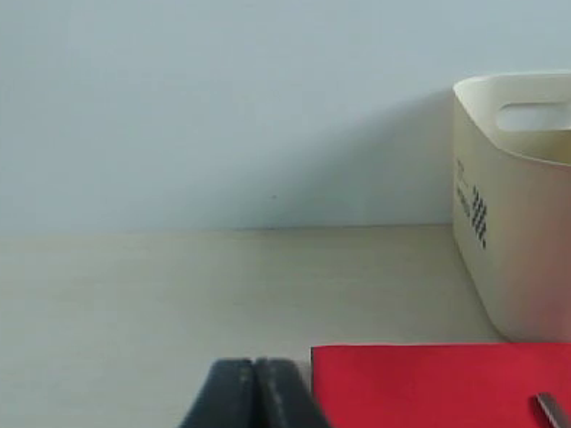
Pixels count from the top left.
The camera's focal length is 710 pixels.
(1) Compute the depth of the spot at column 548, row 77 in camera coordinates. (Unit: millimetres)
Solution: 649 mm
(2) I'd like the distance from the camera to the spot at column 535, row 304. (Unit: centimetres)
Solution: 50.3 cm
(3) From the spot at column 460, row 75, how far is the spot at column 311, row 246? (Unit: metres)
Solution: 0.205 m
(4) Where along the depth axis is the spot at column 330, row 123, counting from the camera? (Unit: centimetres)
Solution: 66.8 cm
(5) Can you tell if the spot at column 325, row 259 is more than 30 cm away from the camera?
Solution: yes
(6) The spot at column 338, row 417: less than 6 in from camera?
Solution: no
